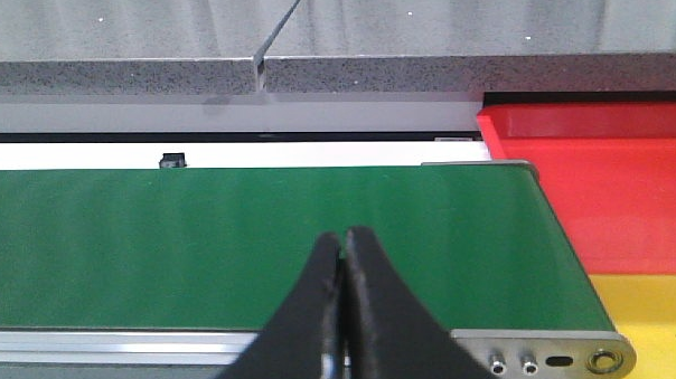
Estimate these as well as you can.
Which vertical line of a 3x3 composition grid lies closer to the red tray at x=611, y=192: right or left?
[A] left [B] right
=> [B] right
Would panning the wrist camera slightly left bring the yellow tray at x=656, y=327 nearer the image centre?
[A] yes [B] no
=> [B] no
